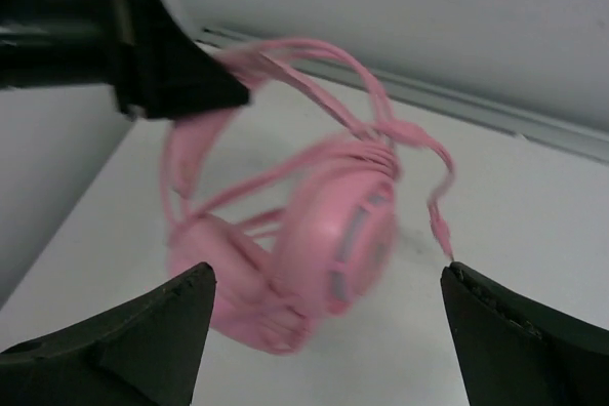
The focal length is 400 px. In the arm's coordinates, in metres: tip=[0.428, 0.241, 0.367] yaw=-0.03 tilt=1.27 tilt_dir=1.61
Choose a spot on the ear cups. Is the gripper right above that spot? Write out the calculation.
Ear cups: at (333, 239)
Spot straight below the gripper: (401, 350)
Offset right in the image ≈ -0.009 m
Offset up in the image ≈ 0.030 m
Image right, in the arm's axes = (cos(yaw), sin(yaw)) = (cos(-0.03), sin(-0.03)) = (1.000, -0.030)
Image up, in the arm's axes = (-sin(yaw), cos(yaw)) = (0.030, 1.000)
Move = offset right * image right + offset up * image up = -0.009 * (1.000, -0.030) + 0.030 * (0.030, 1.000) = (-0.008, 0.030) m
Target = tip + move = (0.428, 0.241) + (-0.008, 0.030) = (0.420, 0.271) m
Length of the move = sqrt((-0.008)^2 + 0.030^2) = 0.031 m
Lined up (within 0.02 m)? 0.031 >= 0.02, so no
